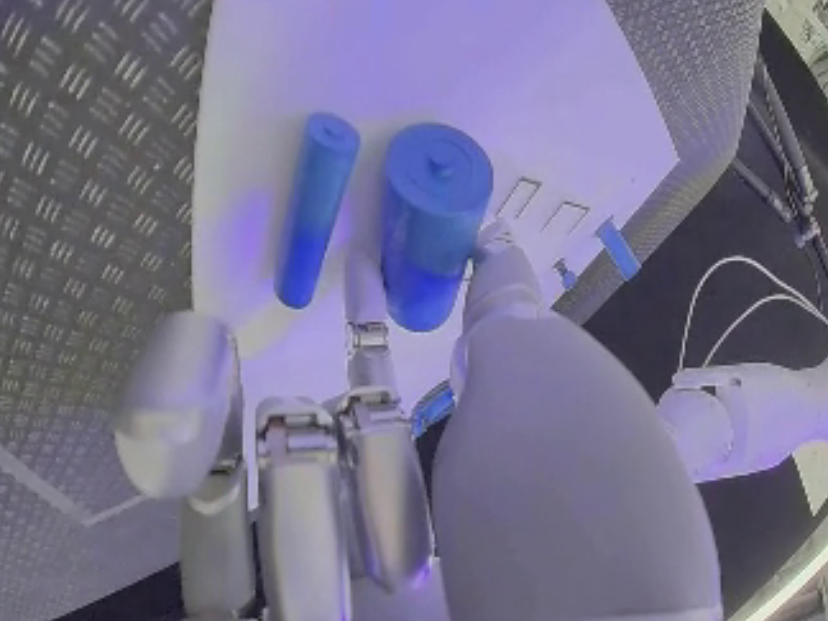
How long is the thin blue rod at (318, 205) please?
Approx. 5.3 centimetres.
